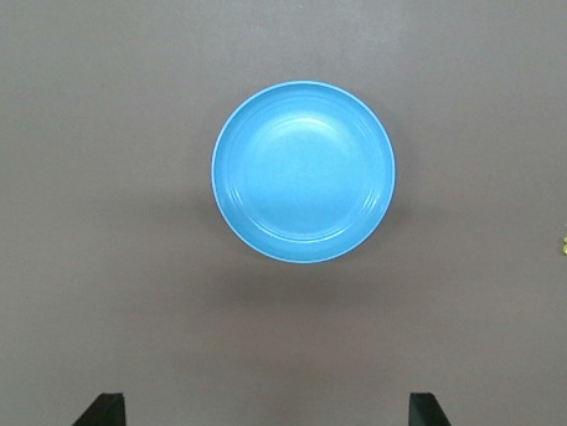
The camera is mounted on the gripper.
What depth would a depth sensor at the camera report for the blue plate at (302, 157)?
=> Roughly 529 millimetres
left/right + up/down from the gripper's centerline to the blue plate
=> Right by 13 millimetres and up by 100 millimetres
